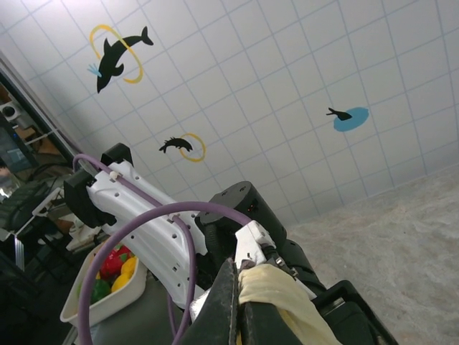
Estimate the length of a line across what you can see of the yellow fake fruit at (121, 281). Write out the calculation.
Actual size ≈ 6.3 cm
Edge pixels: (111, 291), (128, 275)
Size in the image = √((128 − 111)² + (291 − 275)²) = 23 px
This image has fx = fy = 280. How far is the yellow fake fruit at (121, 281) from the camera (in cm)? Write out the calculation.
Depth = focal length × actual size ÷ size in the image = 280 × 6.3 ÷ 23 = 76.7 cm
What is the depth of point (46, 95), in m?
0.664
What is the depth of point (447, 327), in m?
0.403
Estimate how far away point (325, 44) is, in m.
0.595
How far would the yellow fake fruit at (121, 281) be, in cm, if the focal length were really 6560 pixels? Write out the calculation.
Depth = focal length × actual size ÷ size in the image = 6560 × 6.3 ÷ 23 = 1796.9 cm
